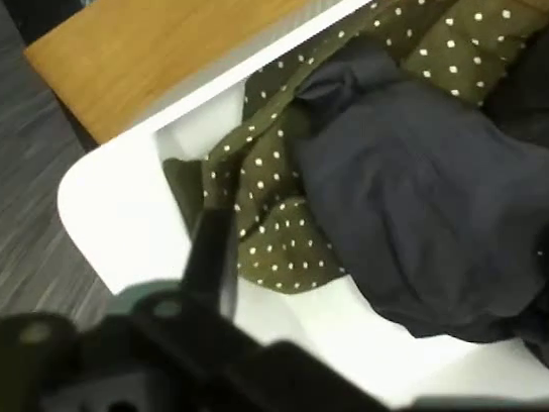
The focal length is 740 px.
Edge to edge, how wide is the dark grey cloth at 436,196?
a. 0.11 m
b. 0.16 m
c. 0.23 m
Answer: b
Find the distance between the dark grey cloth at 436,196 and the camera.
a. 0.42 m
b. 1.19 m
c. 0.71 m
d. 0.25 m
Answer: a
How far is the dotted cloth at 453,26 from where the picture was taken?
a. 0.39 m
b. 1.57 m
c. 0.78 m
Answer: a
